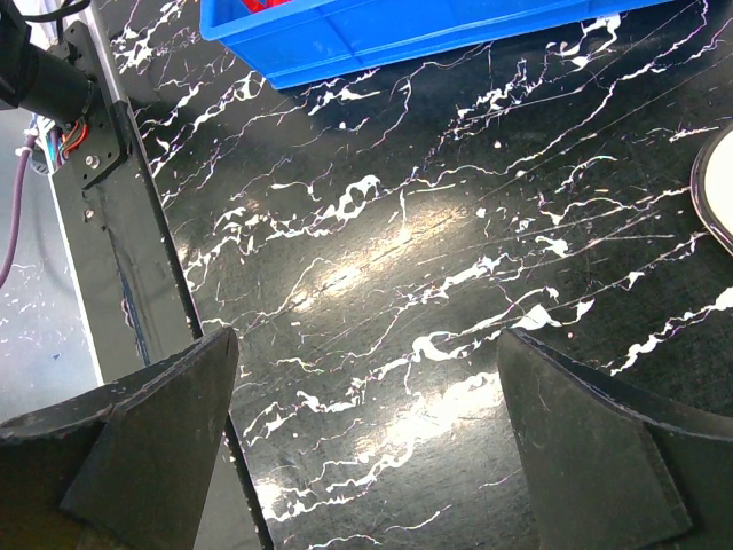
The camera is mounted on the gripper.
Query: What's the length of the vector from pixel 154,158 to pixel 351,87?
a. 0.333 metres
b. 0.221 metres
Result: b
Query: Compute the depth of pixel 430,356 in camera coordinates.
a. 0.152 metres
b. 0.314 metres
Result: b
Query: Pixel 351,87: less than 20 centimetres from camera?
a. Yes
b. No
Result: b
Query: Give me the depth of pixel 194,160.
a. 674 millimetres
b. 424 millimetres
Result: b
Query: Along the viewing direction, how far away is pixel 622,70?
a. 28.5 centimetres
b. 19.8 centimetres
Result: a
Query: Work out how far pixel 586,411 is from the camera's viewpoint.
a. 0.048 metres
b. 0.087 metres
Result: b
